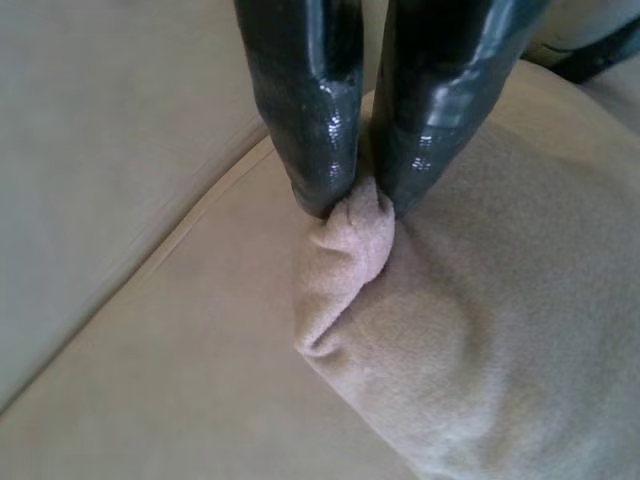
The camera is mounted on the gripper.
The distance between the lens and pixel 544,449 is eleven centimetres.
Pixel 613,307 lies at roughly ten centimetres from the camera.
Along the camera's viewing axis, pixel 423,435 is twelve centimetres out.
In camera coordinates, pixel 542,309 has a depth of ten centimetres.
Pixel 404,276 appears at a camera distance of ten centimetres.
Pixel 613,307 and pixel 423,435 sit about six centimetres from each other.
